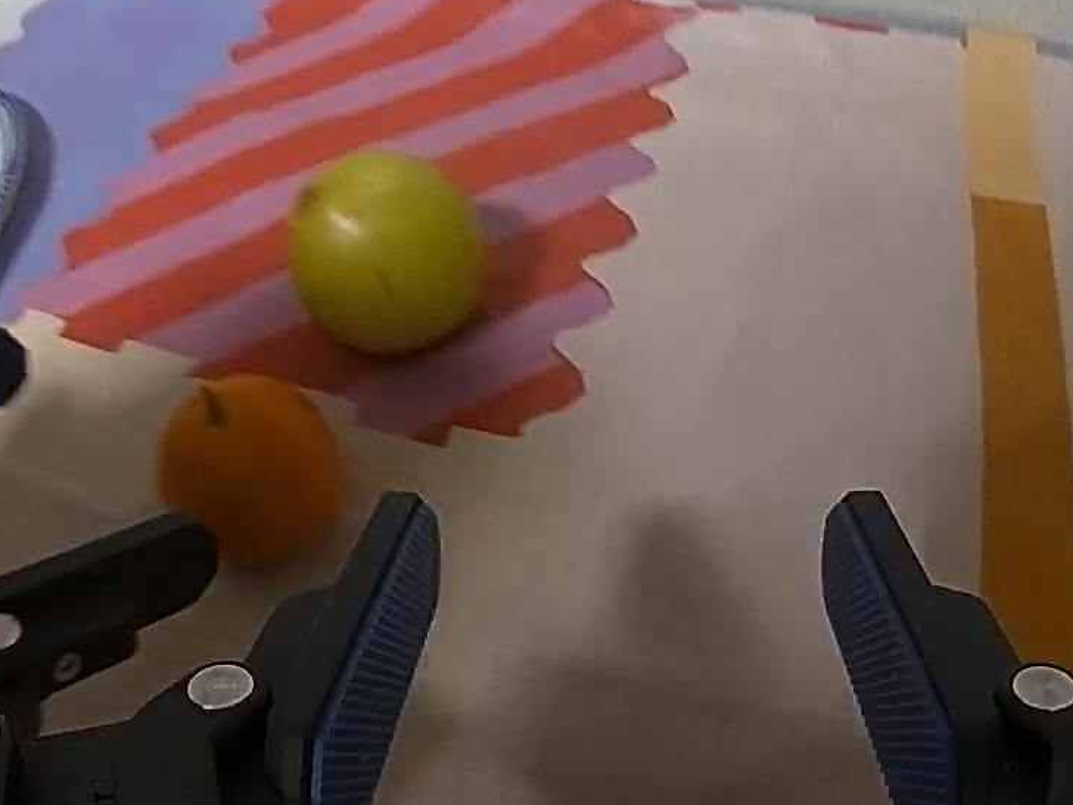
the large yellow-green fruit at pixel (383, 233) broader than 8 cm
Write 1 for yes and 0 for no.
0
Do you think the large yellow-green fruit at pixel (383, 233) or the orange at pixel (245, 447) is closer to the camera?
orange
